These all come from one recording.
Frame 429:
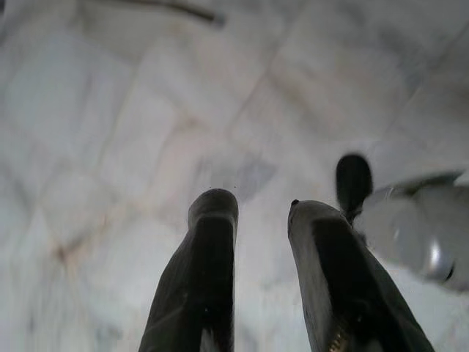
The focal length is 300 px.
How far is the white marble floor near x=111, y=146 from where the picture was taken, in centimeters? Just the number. 76.8
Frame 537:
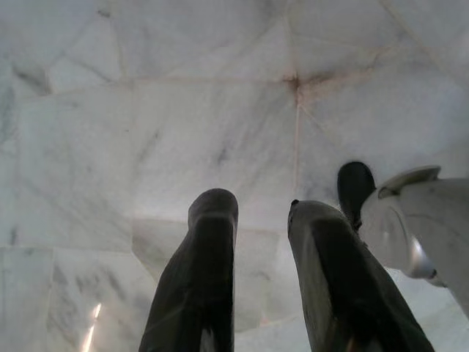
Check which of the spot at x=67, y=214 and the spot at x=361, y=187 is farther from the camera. spot at x=67, y=214
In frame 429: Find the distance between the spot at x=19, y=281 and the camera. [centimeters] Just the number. 83.8
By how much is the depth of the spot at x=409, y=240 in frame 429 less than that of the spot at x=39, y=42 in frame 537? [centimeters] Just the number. 54.9
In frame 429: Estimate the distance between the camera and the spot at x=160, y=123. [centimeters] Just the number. 72.1
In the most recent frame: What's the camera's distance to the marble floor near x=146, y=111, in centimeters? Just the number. 70.7
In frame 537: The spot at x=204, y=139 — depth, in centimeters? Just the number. 68.5
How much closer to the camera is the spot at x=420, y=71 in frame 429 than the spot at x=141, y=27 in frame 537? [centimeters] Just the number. 9.5
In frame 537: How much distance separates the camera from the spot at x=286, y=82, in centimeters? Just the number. 63.8
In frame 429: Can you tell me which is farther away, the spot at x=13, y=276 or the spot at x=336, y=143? spot at x=13, y=276
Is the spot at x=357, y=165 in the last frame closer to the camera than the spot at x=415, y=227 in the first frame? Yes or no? No
